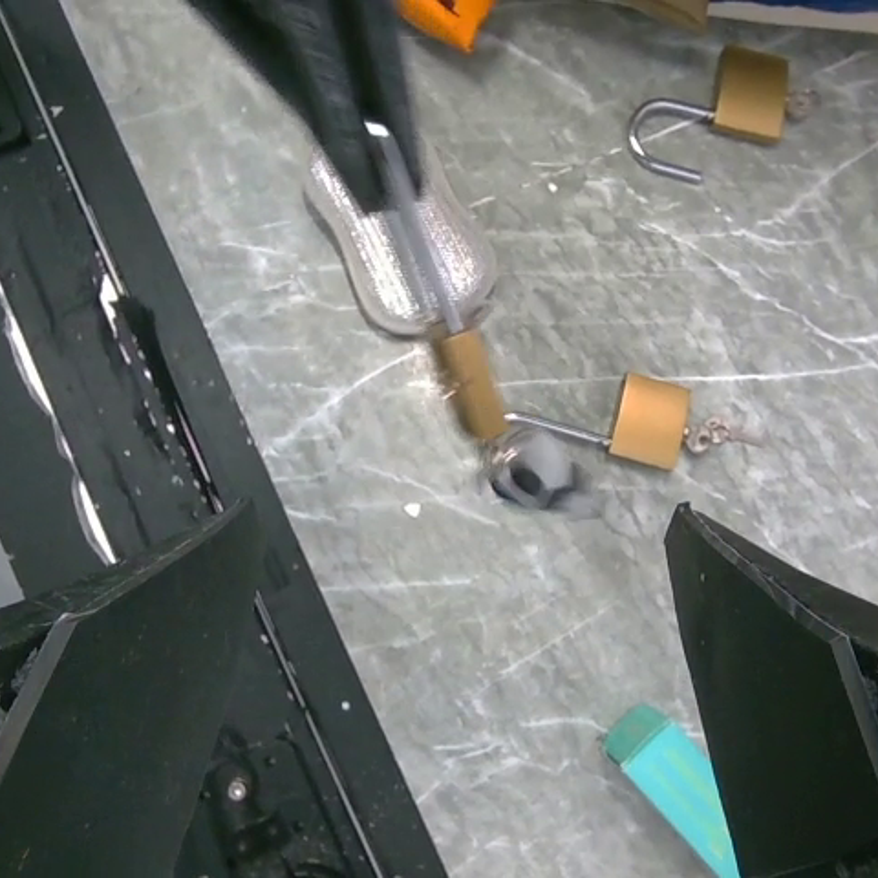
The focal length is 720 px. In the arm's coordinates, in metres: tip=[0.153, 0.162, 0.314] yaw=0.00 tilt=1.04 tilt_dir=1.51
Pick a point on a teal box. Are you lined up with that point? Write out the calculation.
Teal box: pixel (650, 749)
Spot straight below the gripper: (435, 543)
Gap right in the image: about 0.121 m
Gap up in the image: about -0.115 m
Image right, in the arm's axes = (cos(yaw), sin(yaw)) = (cos(0.00), sin(0.00)) = (1.000, 0.000)
Image up, in the arm's axes = (-sin(yaw), cos(yaw)) = (0.000, 1.000)
Move = gap right * image right + gap up * image up = 0.121 * (1.000, 0.000) + (-0.115) * (0.000, 1.000) = (0.121, -0.115) m
Target = tip + move = (0.153, 0.162) + (0.121, -0.115) = (0.274, 0.047) m
Length of the move = sqrt(0.121^2 + (-0.115)^2) = 0.167 m
Lined up (within 0.02 m)? 0.167 >= 0.02, so no
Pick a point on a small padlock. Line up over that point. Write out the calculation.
Small padlock: pixel (650, 419)
Spot straight below the gripper: (435, 543)
Gap right in the image: about 0.139 m
Gap up in the image: about 0.080 m
Image right, in the arm's axes = (cos(yaw), sin(yaw)) = (cos(0.00), sin(0.00)) = (1.000, 0.000)
Image up, in the arm's axes = (-sin(yaw), cos(yaw)) = (0.000, 1.000)
Move = gap right * image right + gap up * image up = 0.139 * (1.000, 0.000) + 0.080 * (0.000, 1.000) = (0.139, 0.080) m
Target = tip + move = (0.153, 0.162) + (0.139, 0.080) = (0.292, 0.242) m
Length of the move = sqrt(0.139^2 + 0.080^2) = 0.160 m
Lined up before moving (within 0.02 m)? 0.160 >= 0.02, so no
